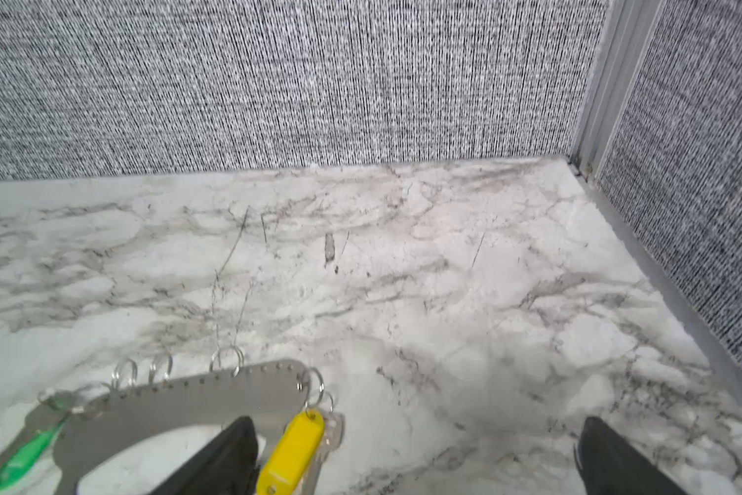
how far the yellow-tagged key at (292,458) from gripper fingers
~13.9 centimeters
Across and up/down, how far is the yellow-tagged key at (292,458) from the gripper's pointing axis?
left by 7.3 centimeters / down by 10.2 centimeters
